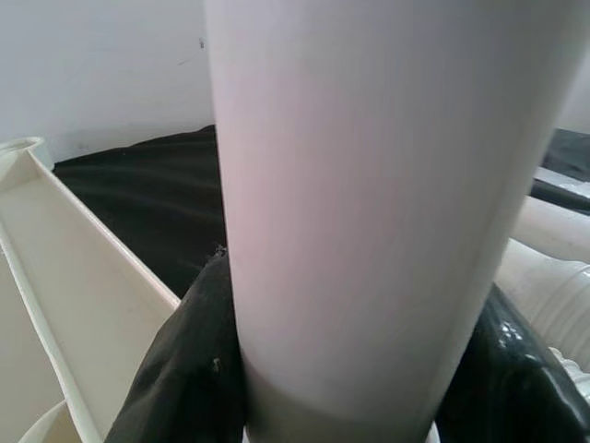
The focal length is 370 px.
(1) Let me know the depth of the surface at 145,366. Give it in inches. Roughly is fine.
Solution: 2 in
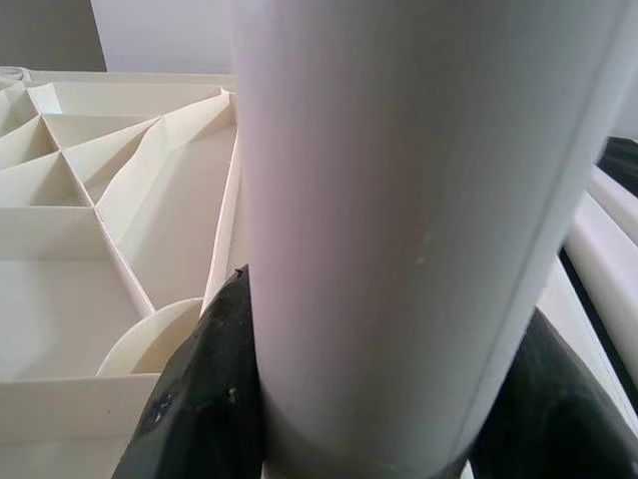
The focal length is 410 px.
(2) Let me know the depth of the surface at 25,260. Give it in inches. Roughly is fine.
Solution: 7 in
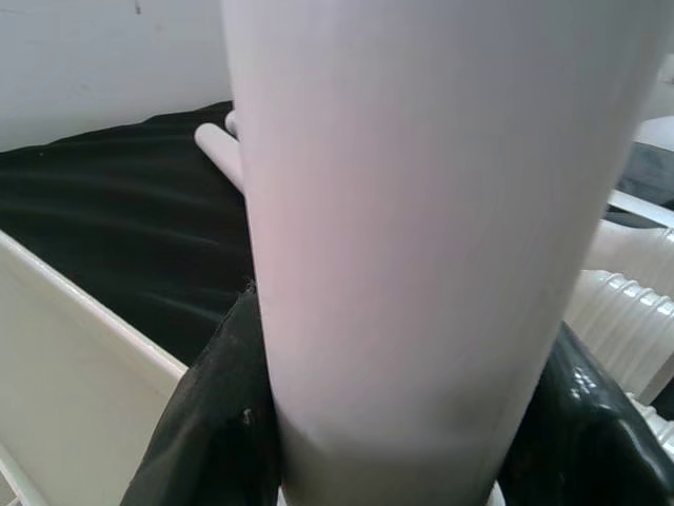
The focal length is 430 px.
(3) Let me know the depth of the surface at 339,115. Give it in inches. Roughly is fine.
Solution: 2 in
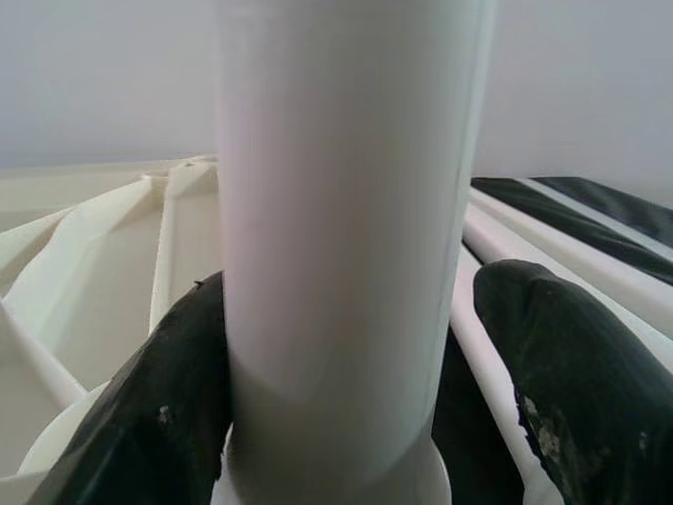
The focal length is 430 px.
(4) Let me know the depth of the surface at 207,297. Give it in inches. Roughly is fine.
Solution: 3 in
